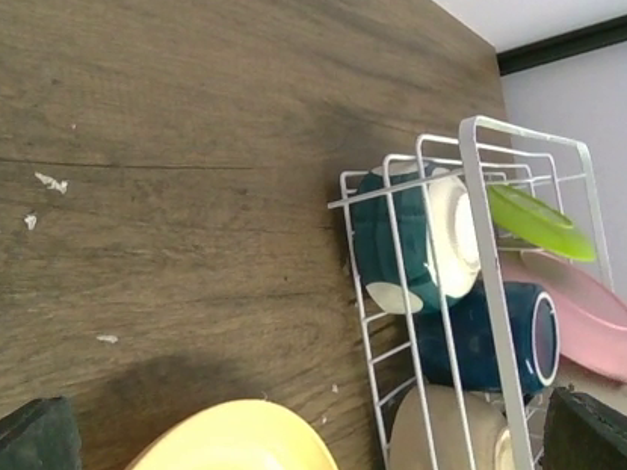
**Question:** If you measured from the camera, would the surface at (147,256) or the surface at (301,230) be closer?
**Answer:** the surface at (147,256)

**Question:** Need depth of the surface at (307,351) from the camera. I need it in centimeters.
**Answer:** roughly 38 centimeters

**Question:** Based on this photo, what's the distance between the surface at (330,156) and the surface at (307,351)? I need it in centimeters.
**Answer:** roughly 14 centimeters

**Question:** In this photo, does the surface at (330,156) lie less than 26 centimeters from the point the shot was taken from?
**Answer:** no

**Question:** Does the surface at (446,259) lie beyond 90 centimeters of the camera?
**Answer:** no

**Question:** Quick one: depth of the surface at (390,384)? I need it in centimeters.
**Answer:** roughly 46 centimeters

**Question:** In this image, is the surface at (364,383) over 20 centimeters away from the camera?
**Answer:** yes

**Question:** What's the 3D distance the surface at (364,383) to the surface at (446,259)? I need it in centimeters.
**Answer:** roughly 11 centimeters

